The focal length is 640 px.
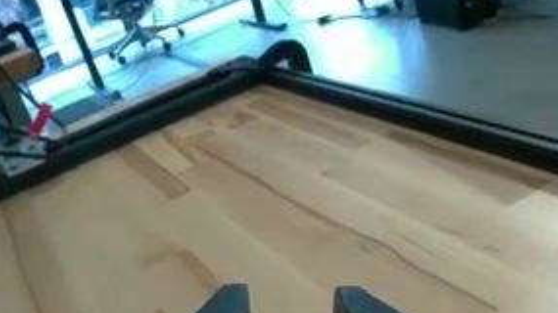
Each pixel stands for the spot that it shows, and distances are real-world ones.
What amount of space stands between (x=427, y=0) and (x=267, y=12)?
50.65 inches

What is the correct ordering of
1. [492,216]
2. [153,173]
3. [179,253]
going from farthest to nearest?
1. [153,173]
2. [179,253]
3. [492,216]

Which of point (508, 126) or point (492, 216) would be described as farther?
point (508, 126)

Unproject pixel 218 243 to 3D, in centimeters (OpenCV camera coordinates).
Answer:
(-4.8, 6.8, 49.5)

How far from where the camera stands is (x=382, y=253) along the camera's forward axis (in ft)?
1.400

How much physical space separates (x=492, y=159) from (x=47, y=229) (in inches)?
16.01

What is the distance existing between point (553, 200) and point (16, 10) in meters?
4.174

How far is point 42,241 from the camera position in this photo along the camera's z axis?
1.921 ft

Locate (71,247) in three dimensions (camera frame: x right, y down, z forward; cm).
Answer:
(-18.5, 8.1, 55.6)

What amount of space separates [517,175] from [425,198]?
6.7cm

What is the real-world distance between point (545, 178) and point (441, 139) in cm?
11.7

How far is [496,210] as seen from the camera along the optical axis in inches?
17.25

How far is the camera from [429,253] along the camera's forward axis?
413 millimetres

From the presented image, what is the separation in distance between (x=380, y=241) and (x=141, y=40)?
13.461 ft

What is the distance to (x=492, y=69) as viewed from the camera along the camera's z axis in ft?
9.974

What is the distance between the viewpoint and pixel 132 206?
23.65 inches

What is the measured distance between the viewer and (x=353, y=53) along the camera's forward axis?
3795mm

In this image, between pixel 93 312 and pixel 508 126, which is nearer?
pixel 93 312

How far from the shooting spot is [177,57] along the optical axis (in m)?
4.249

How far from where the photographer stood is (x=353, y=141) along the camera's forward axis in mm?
602

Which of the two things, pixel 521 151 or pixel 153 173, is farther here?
pixel 153 173

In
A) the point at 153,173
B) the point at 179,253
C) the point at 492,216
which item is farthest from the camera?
the point at 153,173

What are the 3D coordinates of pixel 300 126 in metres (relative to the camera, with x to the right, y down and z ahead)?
(0.021, -0.031, 0.674)
